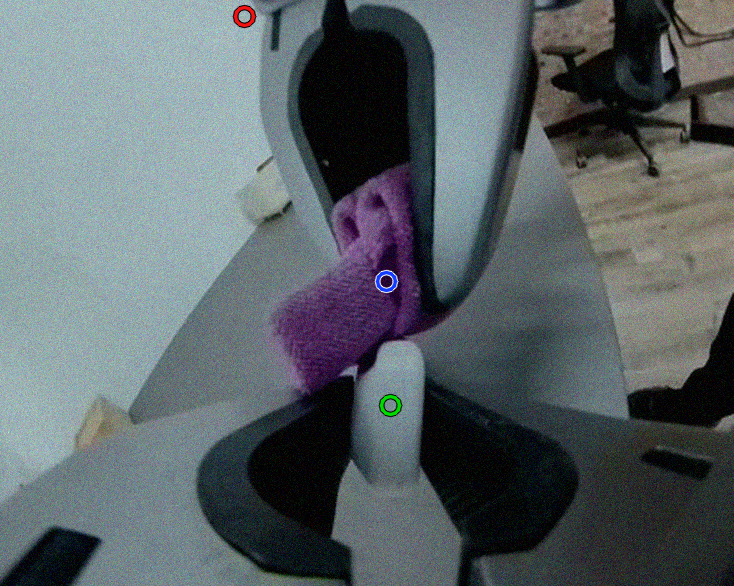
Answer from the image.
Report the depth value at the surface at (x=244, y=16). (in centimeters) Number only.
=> 71.6
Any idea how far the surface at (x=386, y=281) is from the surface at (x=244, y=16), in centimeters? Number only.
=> 140.6
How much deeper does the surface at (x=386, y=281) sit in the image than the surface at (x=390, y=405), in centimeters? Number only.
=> 2.7
